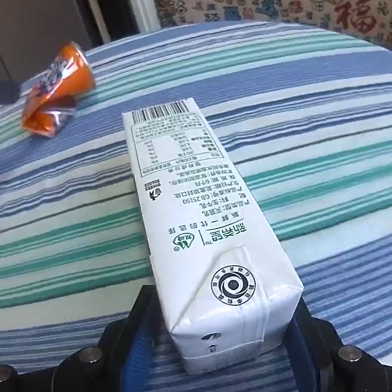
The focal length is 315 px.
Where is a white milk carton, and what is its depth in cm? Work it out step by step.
Pixel: (204, 227)
Edge pixels: (149, 247), (263, 212)
Apparent size = √((263 − 149)² + (247 − 212)²) = 119 px
Physical size ≈ 3.8 cm
Distance = focal length × physical size ÷ apparent size = 315 × 3.8 ÷ 119 = 10.1 cm
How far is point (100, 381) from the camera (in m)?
0.07
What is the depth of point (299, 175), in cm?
16.1
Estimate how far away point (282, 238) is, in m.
0.14
